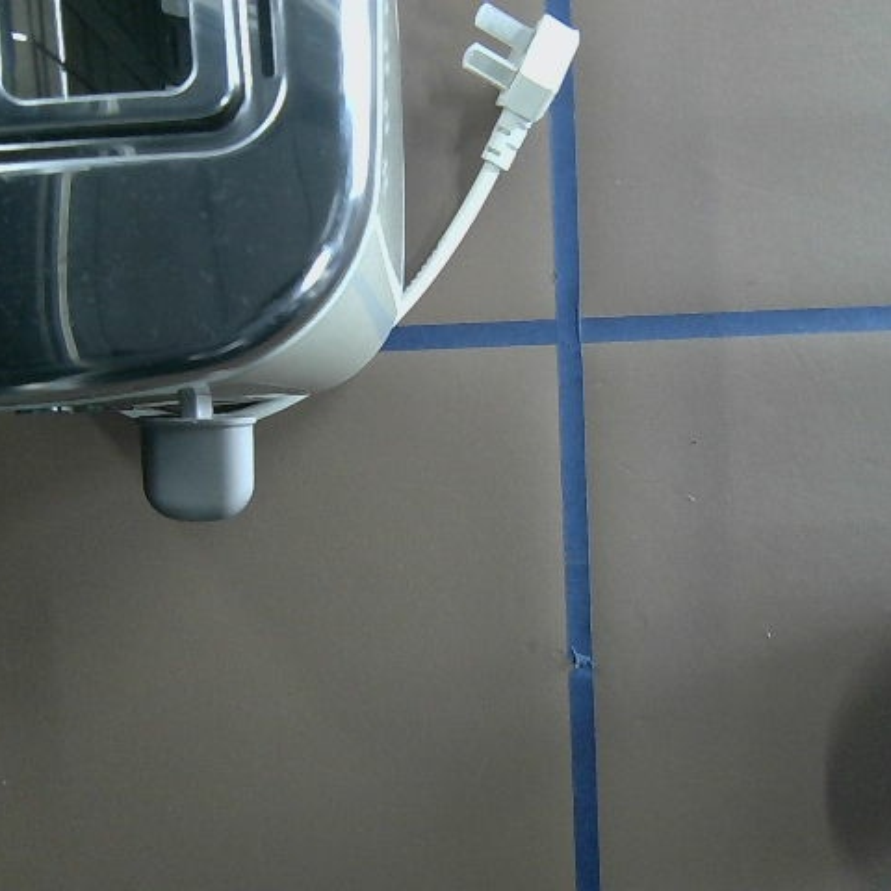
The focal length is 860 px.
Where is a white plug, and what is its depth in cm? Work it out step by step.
Position in the image: (529, 75)
Endpoints: (465, 66), (550, 103)
Span in pixels = √((550 − 465)² + (103 − 66)²) = 93 px
Actual span ≈ 3.4 cm
Distance from the camera = focal length × actual span / span in pixels = 860 × 3.4 / 93 = 31.4 cm
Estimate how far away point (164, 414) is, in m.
0.21
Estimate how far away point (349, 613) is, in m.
0.35
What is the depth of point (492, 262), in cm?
34.6
